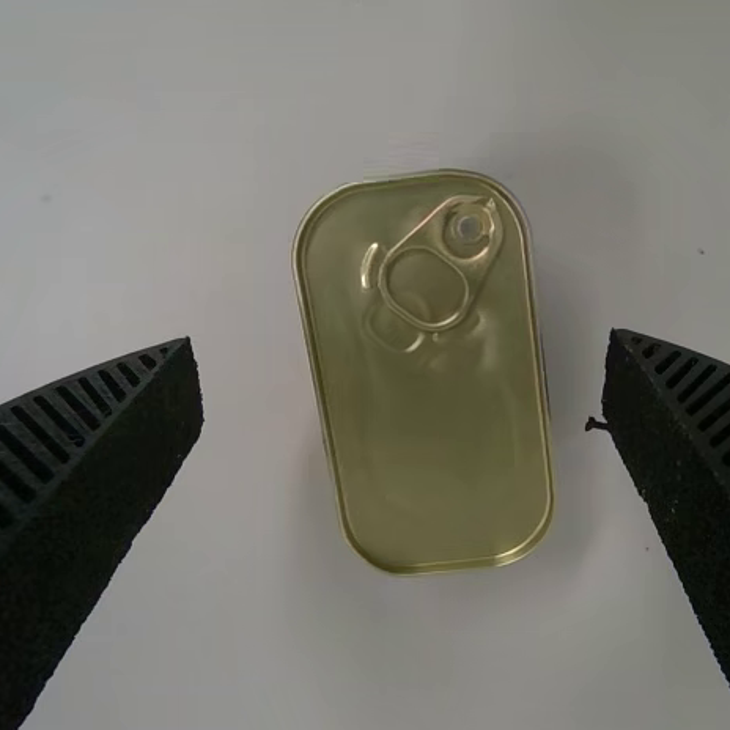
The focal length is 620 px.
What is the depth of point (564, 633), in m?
0.223
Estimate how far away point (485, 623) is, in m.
0.222
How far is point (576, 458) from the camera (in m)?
0.210
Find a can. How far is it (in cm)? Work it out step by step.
Position in the image: (412, 263)
Opposite edges: (403, 176), (446, 570)
Span in pixels = sqrt((446 - 403)^2 + (570 - 176)^2) = 396 px
True span ≈ 10.1 cm
Depth = focal length * true span / span in pixels = 620 * 10.1 / 396 = 15.8 cm
